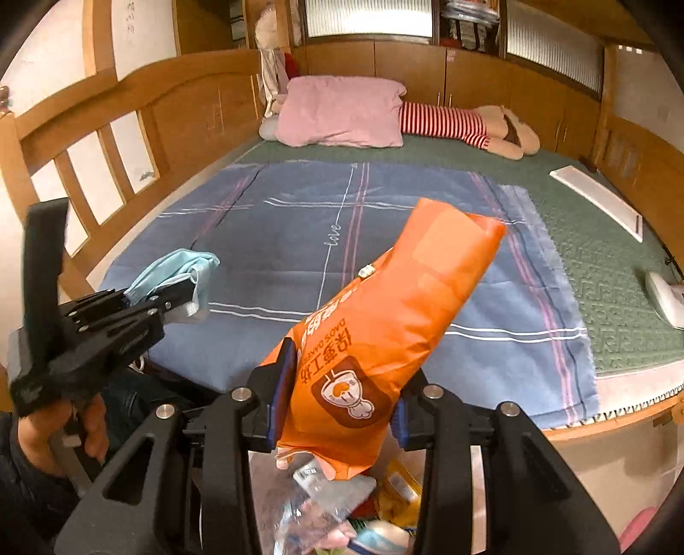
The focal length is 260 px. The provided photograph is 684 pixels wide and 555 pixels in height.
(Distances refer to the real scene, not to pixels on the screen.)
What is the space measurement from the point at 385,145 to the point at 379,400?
37.51 inches

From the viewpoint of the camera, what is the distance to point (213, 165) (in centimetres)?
83.5

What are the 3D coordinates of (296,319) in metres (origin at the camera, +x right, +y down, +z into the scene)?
(-0.061, 0.059, 0.368)

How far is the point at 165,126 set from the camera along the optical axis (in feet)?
1.850

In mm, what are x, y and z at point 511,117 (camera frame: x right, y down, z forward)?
(779, -724, 834)

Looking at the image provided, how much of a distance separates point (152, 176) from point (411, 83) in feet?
4.337

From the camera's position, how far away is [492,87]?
970 millimetres

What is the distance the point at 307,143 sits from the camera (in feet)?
2.995

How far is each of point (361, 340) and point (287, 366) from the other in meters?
0.031

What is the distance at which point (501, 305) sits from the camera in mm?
356

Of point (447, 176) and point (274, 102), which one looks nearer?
point (447, 176)

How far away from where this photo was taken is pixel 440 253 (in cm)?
7.6

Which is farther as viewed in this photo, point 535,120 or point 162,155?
point 535,120

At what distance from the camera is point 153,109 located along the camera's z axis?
1.628 feet

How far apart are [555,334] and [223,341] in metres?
0.508

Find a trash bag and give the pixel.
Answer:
(342, 503)

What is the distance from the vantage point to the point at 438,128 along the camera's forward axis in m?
0.947

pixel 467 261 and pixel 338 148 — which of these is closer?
pixel 467 261
